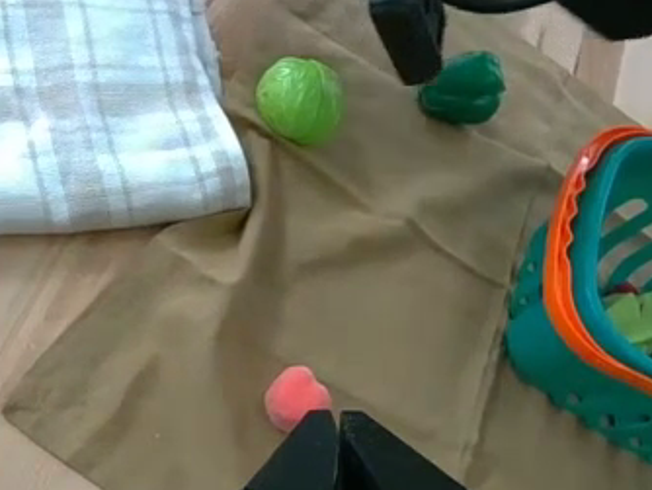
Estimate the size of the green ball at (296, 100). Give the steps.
Real size ~ 5.0 cm
Edge pixels: (256, 100), (342, 100)
Size in pixels = 342 - 256 = 86 px
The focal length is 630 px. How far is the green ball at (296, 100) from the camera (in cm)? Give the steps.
Distance from the camera = focal length * real size / size in pixels = 630 * 5.0 / 86 = 36.6 cm
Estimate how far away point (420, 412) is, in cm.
36.2
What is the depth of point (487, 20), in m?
0.498
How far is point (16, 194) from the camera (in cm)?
29.3
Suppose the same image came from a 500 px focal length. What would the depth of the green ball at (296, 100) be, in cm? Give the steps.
Distance from the camera = focal length * real size / size in pixels = 500 * 5.0 / 86 = 29.1 cm
